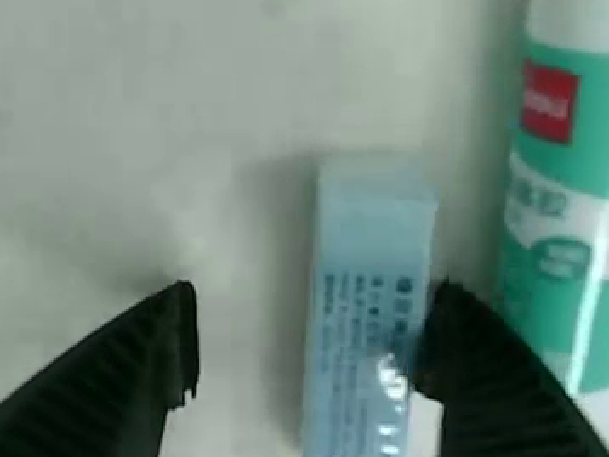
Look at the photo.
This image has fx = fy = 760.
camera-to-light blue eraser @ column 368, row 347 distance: 0.142 m
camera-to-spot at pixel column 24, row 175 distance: 0.150 m
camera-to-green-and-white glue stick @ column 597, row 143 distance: 0.124 m
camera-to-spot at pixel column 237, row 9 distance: 0.138 m
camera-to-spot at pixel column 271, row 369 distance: 0.171 m
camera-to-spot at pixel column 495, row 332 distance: 0.129 m
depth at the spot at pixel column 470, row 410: 0.110 m
